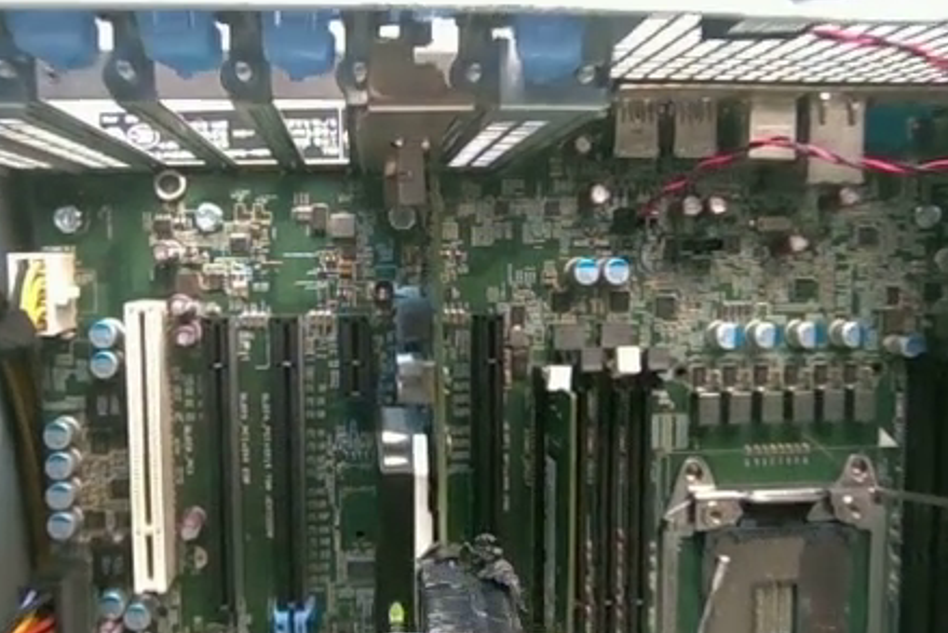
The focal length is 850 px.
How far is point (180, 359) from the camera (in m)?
0.258
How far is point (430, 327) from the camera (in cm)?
21.0
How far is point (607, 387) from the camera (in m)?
0.265
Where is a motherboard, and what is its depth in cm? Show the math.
Location: (610, 359)
Edges: (44, 401), (901, 401)
Span in pixels = 901 - 44 = 857 px
Actual span ≈ 27.3 cm
Distance = focal length × actual span / span in pixels = 850 × 27.3 / 857 = 27.1 cm
